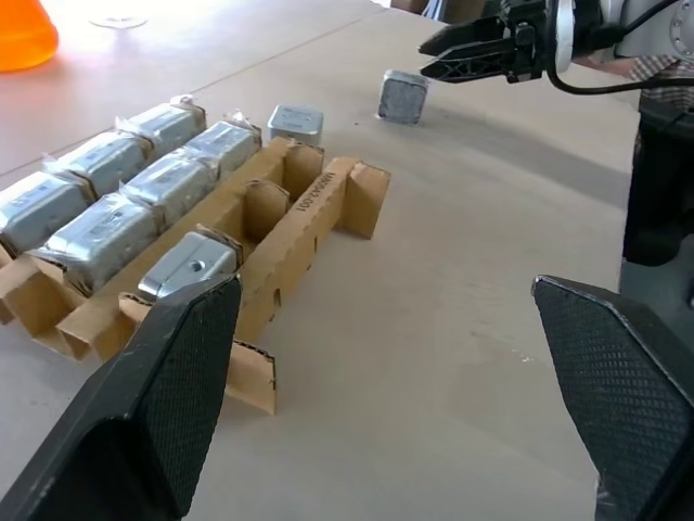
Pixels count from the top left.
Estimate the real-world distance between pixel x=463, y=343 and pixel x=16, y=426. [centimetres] about 20.4 centimetres
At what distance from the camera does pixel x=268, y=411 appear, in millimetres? about 187 millimetres
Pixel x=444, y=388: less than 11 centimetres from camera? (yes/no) no
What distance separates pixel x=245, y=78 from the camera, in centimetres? about 41.5 centimetres
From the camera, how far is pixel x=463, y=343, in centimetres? about 23.1 centimetres
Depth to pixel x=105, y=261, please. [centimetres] about 18.3 centimetres
